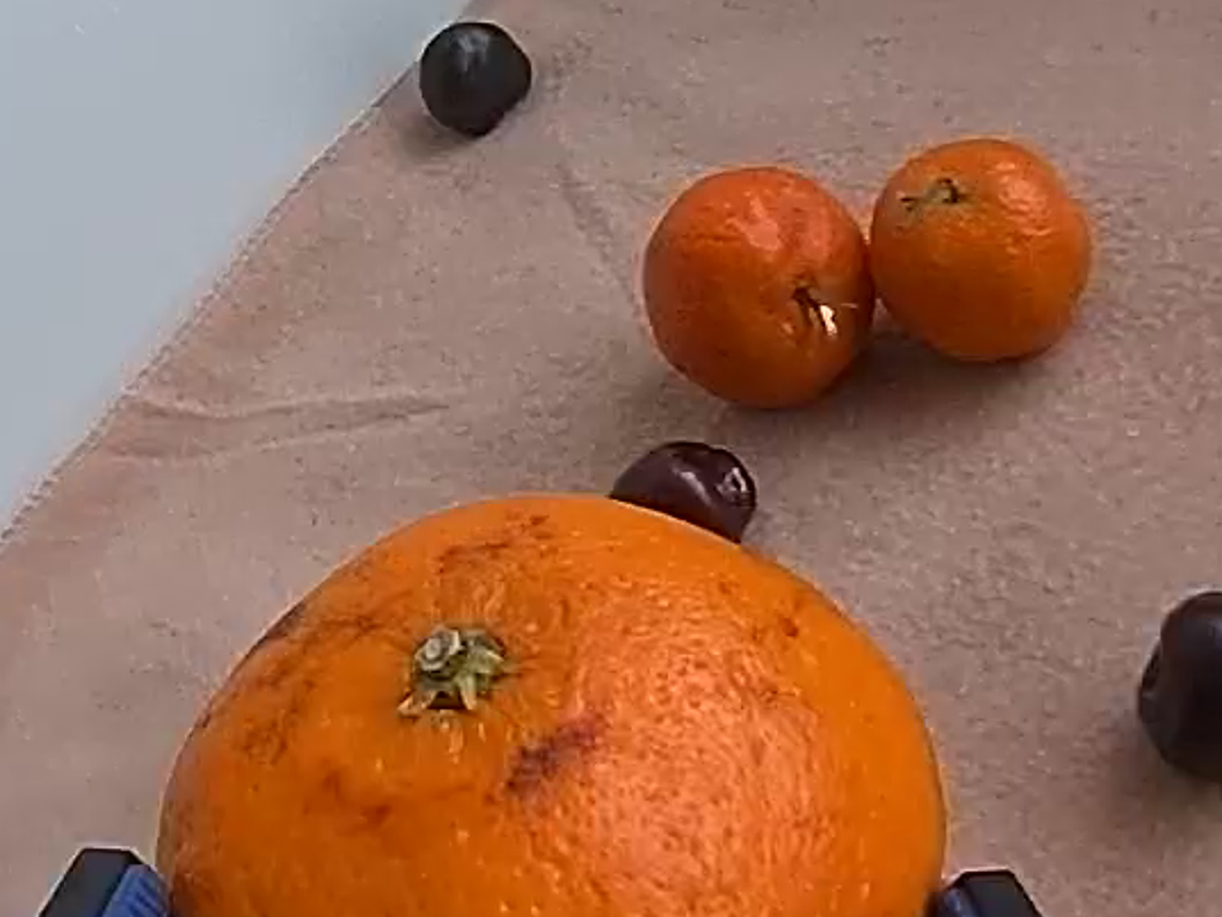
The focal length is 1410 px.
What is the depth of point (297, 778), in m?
0.111
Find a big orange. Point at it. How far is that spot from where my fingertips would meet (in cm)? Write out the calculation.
Where the fingertips would meet: at (541, 914), depth ≈ 12.9 cm
Big orange: at (552, 831), depth ≈ 10.2 cm
Forward = object depth - fingertip depth = 10.2 - 12.9 = -2.7 cm
Right of the fingertips ≈ 0.1 cm
Down from the fingertips ≈ -1.4 cm
Distance = sqrt(forward^2 + right^2 + down^2) = sqrt((-2.7)^2 + 0.1^2 + (-1.4)^2) = 3.0 cm
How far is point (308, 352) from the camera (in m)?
0.319
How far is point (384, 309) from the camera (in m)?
0.315
